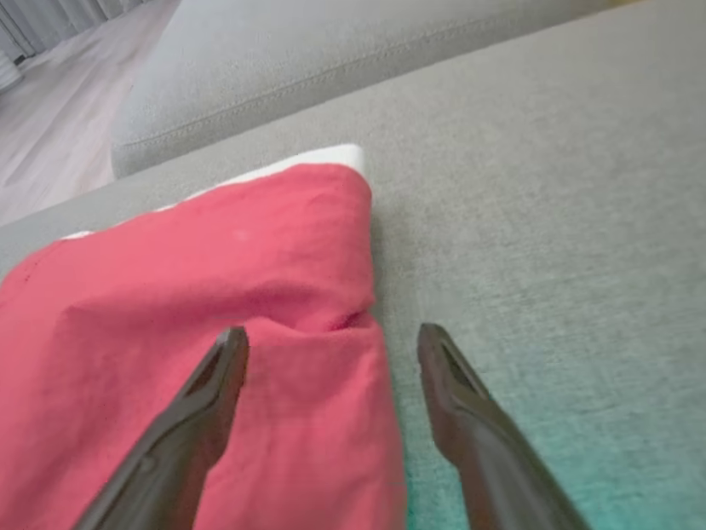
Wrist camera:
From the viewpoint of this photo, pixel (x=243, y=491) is 8.6 cm away.
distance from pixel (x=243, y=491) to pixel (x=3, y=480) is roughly 6.2 cm
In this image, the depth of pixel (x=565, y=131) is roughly 18.0 cm.
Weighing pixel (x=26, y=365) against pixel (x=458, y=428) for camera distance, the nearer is pixel (x=458, y=428).
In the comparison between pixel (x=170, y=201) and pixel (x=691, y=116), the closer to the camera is pixel (x=691, y=116).
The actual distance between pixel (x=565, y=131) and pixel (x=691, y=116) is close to 4.4 cm.
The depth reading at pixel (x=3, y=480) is 9.1 cm.
